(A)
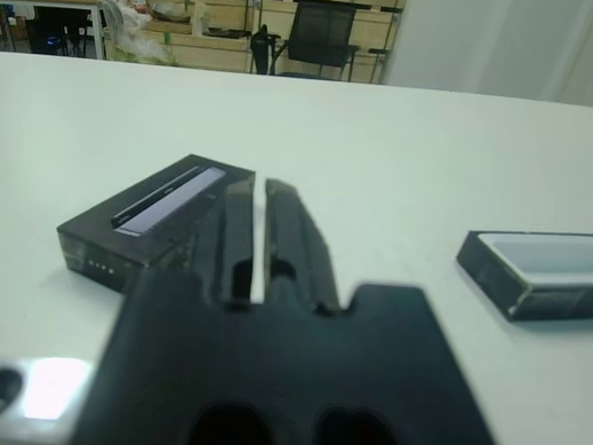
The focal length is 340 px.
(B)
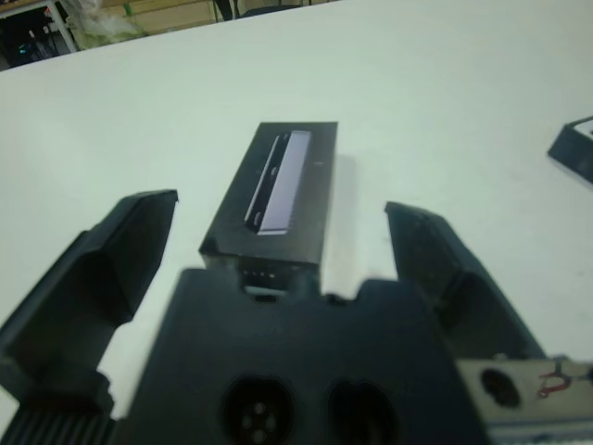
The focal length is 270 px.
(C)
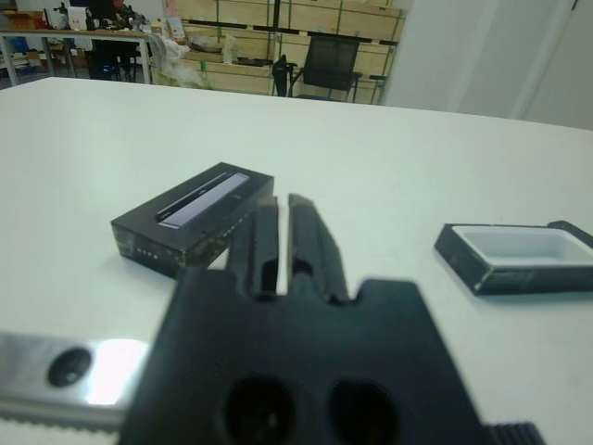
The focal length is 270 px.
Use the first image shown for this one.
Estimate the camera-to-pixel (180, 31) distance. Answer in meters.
approximately 2.53 m
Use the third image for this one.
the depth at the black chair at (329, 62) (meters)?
approximately 2.34 m
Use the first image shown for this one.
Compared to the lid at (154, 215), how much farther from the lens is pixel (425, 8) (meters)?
approximately 2.32 m
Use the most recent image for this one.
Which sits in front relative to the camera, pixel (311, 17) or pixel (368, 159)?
pixel (368, 159)
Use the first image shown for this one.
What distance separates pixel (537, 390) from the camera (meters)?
approximately 0.15 m
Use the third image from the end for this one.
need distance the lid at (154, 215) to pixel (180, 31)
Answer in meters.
approximately 2.92 m
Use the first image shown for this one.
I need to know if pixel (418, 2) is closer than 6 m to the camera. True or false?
true
